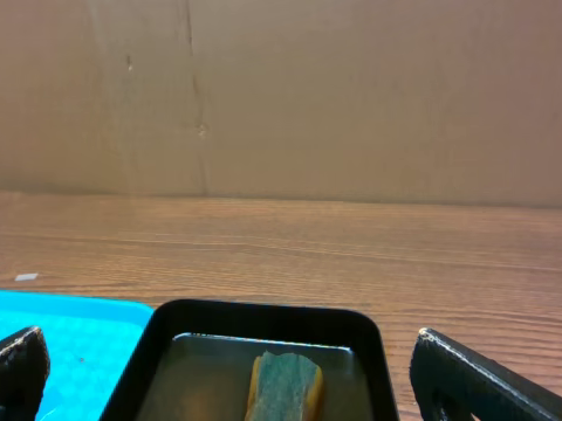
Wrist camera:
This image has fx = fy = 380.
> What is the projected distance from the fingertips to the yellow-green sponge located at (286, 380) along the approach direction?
It's 0.119 m.
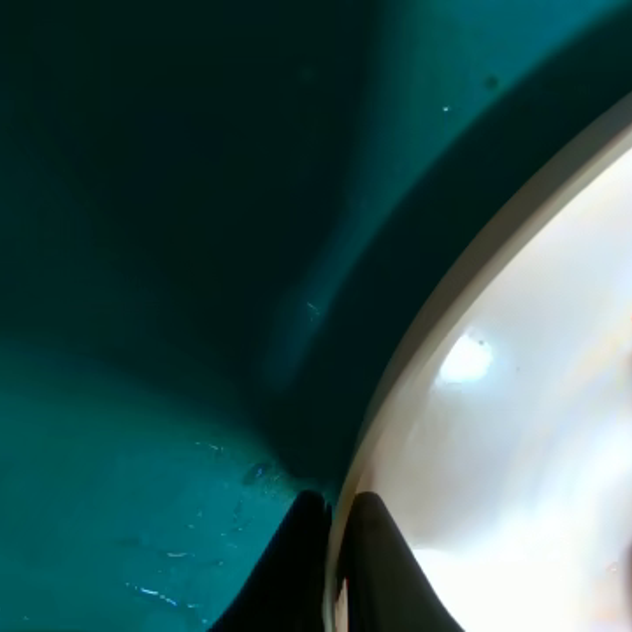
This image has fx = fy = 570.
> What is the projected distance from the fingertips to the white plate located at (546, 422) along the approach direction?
It's 0.011 m.
